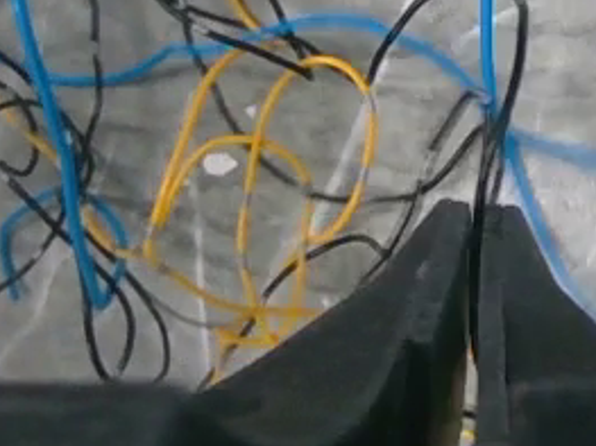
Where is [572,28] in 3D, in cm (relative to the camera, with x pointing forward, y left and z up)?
(17.4, -5.0, 3.6)

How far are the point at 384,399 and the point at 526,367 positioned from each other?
0.044ft

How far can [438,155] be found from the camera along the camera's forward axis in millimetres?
196

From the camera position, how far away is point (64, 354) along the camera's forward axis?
10.50 inches

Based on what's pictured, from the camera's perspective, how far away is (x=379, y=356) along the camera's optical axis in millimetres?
89

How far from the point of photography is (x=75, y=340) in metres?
0.263

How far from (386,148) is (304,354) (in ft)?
0.380

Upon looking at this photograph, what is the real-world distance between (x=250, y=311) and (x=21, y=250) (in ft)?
0.213

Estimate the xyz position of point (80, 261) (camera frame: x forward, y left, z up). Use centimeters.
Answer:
(25.1, 4.9, -0.8)

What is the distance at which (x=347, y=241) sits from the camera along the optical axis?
21.4 cm

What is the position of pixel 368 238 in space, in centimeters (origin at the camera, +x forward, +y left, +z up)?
(21.1, -1.5, -0.3)

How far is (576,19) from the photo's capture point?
17.3cm

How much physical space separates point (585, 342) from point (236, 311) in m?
0.152

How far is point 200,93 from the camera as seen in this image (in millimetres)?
221

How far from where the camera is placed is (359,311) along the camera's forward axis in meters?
0.101

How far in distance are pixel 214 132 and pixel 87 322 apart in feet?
0.213

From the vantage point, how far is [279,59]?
0.208 m
